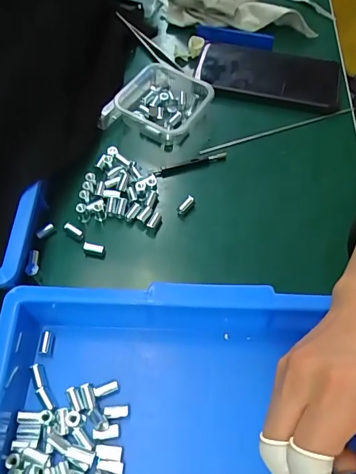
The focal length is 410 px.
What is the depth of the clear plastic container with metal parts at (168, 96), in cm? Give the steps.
Endpoints: (194, 78), (143, 134)
Physical span: about 8.0 cm
Span in the image = sqrt((194 - 143)^2 + (134 - 78)^2) = 76 px
Distance = focal length * physical span / span in the image = 410 * 8.0 / 76 = 43.2 cm
